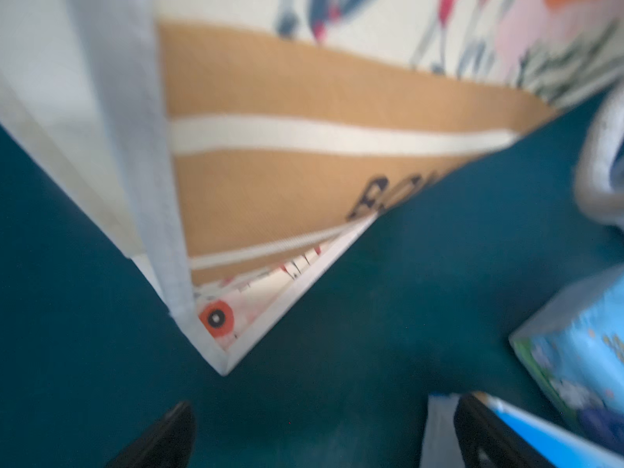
**How far is the point at <296, 40> from where the picture was taken? Roughly is fine.**
2 inches

**Depth to the point at <385, 369>, please. Roughly is fine.**
7 inches

**Estimate the camera's range to the point at <603, 296>. Roughly is fine.**
6 inches

**What's the range from the camera to the point at <254, 332>? Roughly is fine.**
7 inches

**How far is the point at <261, 353> from me, looking through this camera? Roughly is fine.**
7 inches

**The point at <387, 375> closer than 10 inches to the lens? (yes/no)**
Yes

